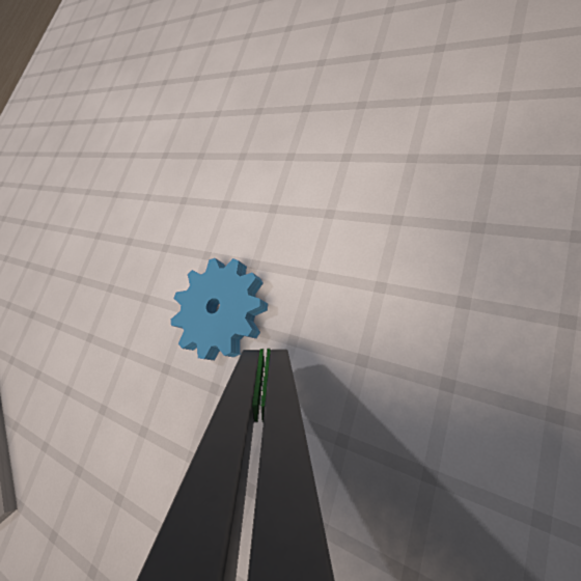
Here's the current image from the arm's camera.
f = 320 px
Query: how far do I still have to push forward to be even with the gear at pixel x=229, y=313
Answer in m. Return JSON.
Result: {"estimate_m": 0.024}
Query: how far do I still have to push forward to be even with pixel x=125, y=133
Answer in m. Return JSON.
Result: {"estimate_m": 0.154}
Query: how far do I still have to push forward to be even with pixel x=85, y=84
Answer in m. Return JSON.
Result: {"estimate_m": 0.219}
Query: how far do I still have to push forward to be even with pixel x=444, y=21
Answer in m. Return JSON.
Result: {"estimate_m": 0.095}
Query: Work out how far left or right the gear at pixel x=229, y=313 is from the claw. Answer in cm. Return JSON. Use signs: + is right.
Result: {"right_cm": -1.8}
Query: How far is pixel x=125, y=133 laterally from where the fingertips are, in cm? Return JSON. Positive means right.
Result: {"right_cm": -10.8}
